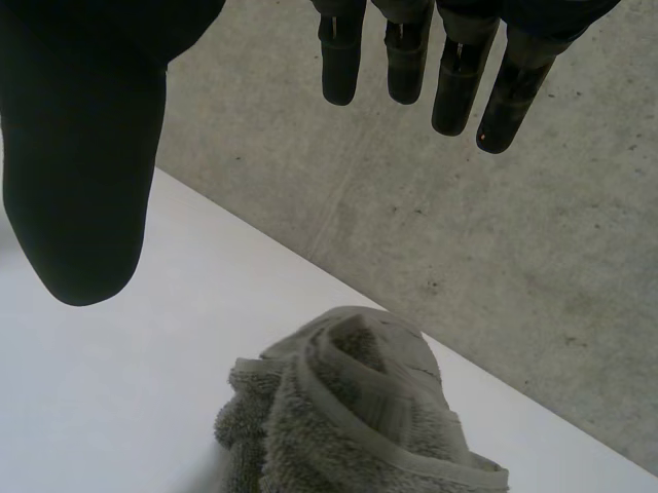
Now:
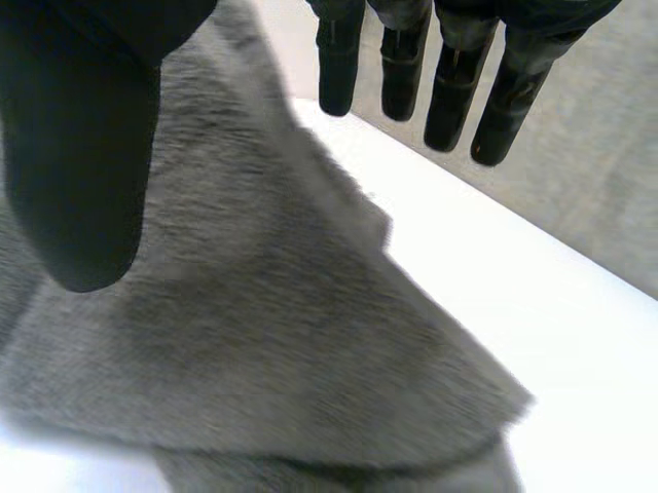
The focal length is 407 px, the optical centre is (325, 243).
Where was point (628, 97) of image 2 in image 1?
[344, 140]
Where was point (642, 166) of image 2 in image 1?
[359, 197]
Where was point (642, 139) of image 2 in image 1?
[356, 174]
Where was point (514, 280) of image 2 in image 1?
[241, 309]
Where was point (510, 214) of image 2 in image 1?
[268, 241]
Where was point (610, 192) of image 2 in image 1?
[341, 218]
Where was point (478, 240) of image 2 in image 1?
[218, 273]
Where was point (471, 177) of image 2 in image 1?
[236, 208]
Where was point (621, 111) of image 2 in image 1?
[340, 151]
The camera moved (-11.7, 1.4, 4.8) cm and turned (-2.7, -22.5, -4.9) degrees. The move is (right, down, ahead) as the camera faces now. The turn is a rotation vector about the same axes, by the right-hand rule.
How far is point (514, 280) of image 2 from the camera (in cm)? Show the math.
In image 1: (241, 309)
Lens distortion: small
Corrected for the turn = (241, 309) rotated by (2.7, 22.5, 4.9) degrees = (398, 288)
Shift in x = 398 − 514 = -116 px
Pixels from centre = 398 − 325 = 73 px
Depth = (focal length × move right − pixels from centre × move ahead) / shift = (407 × (-11.7) − 73 × 4.8) / (-116) = (-4761.9 − 350.4) / (-116) = -5112.3 / (-116) = 44.1 cm
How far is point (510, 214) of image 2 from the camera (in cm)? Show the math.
In image 1: (268, 241)
Lens distortion: small
Corrected for the turn = (268, 241) rotated by (2.7, 22.5, 4.9) degrees = (432, 223)
Shift in x = 432 − 510 = -78 px
Pixels from centre = 432 − 325 = 107 px
Depth = (focal length × move right − pixels from centre × move ahead) / shift = (407 × (-11.7) − 107 × 4.8) / (-78) = (-4761.9 − 513.6) / (-78) = -5275.5 / (-78) = 67.6 cm
